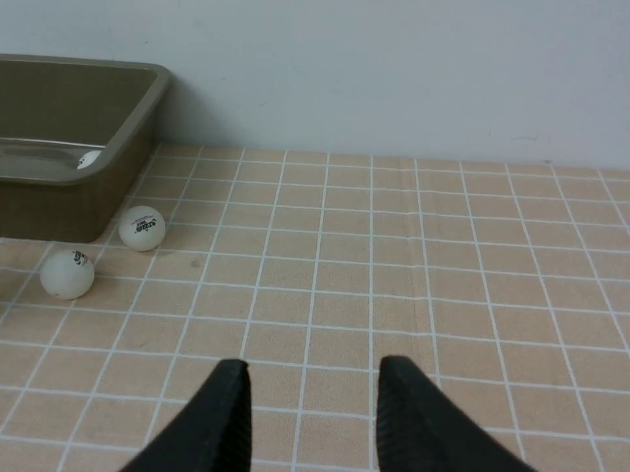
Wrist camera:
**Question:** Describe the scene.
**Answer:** A tan surface marked with a grid of pale lines stretches to a plain light wall. On the left is a dark open container with something white inside, and two white balls rest near it. Two black gripper fingers show at the bottom edge.

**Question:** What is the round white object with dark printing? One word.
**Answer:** Ball

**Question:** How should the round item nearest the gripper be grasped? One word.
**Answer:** Gently

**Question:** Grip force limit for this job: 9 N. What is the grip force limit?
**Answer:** 9 N

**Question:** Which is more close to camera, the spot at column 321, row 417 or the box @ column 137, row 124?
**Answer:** the spot at column 321, row 417

